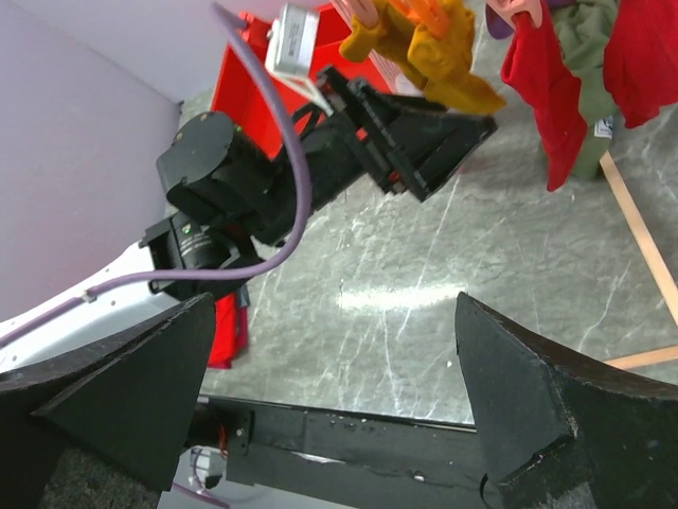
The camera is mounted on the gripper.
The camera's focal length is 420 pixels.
Can you tell how far the spot at column 195, row 372 is from the camera?
[A] 0.214 m
[B] 0.131 m
[C] 0.349 m
[D] 0.080 m
Answer:
B
Estimate depth: the spot at column 329, row 477.
[A] 0.598 m
[B] 1.222 m
Answer:
A
the depth at the spot at column 167, row 192?
[A] 0.446 m
[B] 0.277 m
Answer:
B
The spot at column 511, row 494 vs the spot at column 485, row 244, which is nearer the lens?
[A] the spot at column 511, row 494
[B] the spot at column 485, row 244
Answer:
A
If I'm looking through this camera, how far away is the spot at column 142, row 366?
[A] 0.064 m
[B] 0.041 m
[C] 0.098 m
Answer:
C
Based on this photo, what's the distance between the spot at column 195, row 372 and the spot at column 167, row 192?
[A] 0.181 m
[B] 0.107 m
Answer:
A
How far away does the spot at column 537, row 53 sit from the point where this was shot?
[A] 0.255 m
[B] 0.769 m
[C] 0.443 m
Answer:
A
